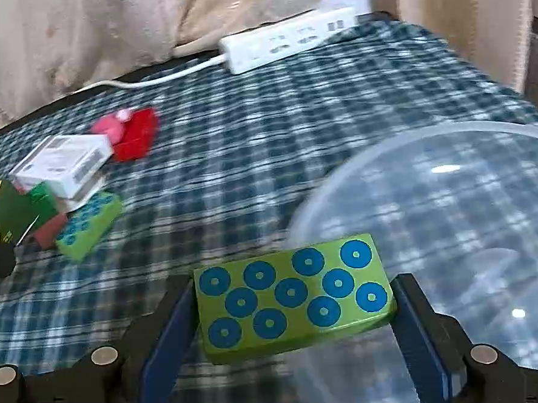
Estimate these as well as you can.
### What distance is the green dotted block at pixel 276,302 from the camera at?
4.2 inches

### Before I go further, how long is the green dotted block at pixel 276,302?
2.3 inches

